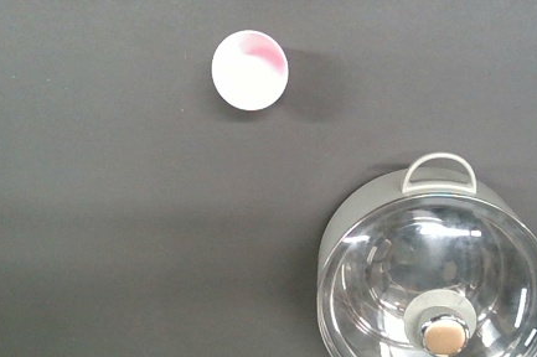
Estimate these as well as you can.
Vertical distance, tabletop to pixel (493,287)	1.9 in
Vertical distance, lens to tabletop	22.8 in
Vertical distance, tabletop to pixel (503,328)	3.4 in
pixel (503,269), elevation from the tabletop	2.3 in
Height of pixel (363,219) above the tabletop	5.1 in
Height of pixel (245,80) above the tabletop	0.9 in
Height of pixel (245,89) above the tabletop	1.4 in
